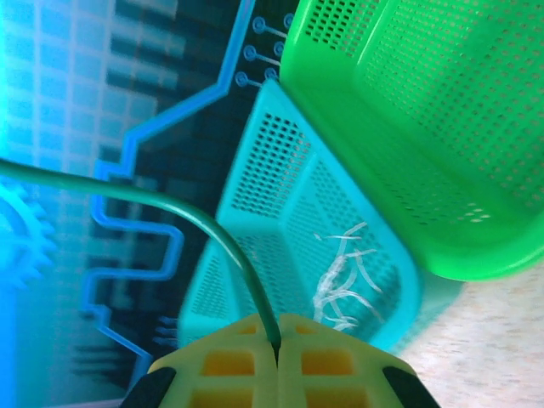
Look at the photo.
Q1. Camera-to-spot at (491, 252) range in millimeters?
A1. The spot at (491, 252) sits about 165 millimeters away.

Q2. Quick one: the teal basket at (280, 187) or the green basket at (424, 127), which is farther out from the camera?
A2. The teal basket, it's more distant.

Q3. Need depth of the spot at (101, 286) from the camera. (in millimeters)
A3. 627 millimeters.

Q4. Is distance camera to the spot at (184, 113) smaller than 300 millimeters? True or false?
A4. False

Q5. Is it more than 300 millimeters from the camera to the spot at (65, 217)? True or false?
A5. True

Q6. the depth at the spot at (452, 242) in millimeters?
A6. I'd estimate 196 millimeters.

Q7. Under 870 millimeters from the camera, the spot at (257, 147)? True or false?
A7. True

Q8. Estimate how far from the lens the spot at (65, 70) is. (in millimeters)
A8. Looks like 409 millimeters.

